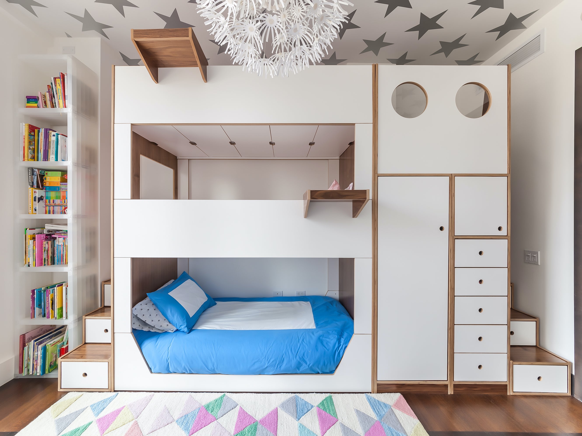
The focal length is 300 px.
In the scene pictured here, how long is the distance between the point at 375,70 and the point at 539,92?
141 cm

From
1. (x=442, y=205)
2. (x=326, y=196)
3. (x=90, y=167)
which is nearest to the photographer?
(x=326, y=196)

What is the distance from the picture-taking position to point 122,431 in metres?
1.70

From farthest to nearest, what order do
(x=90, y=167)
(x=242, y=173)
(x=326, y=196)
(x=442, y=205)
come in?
1. (x=242, y=173)
2. (x=90, y=167)
3. (x=442, y=205)
4. (x=326, y=196)

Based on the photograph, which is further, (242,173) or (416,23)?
(242,173)

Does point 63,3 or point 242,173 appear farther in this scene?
point 242,173

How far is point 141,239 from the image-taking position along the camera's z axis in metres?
2.11

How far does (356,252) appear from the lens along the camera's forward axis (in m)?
2.14

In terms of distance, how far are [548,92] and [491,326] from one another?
182 centimetres

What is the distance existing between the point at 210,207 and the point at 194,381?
4.05 ft

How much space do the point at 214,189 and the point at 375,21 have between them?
2.12m

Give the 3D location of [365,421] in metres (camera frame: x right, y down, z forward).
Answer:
(0.45, 1.24, 1.83)

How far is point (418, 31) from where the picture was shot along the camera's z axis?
8.24ft

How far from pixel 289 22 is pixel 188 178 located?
2.25m

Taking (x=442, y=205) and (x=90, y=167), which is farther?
(x=90, y=167)

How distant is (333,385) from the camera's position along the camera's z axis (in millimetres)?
2115

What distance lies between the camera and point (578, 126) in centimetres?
210

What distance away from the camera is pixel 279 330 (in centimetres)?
221

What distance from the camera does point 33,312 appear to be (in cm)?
234

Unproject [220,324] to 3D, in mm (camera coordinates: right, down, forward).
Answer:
(-559, 833, 2320)

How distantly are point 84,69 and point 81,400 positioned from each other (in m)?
2.55

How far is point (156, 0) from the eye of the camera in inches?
83.2

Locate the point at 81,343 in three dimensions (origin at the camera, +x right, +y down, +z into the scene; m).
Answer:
(-1.72, 1.03, 2.40)
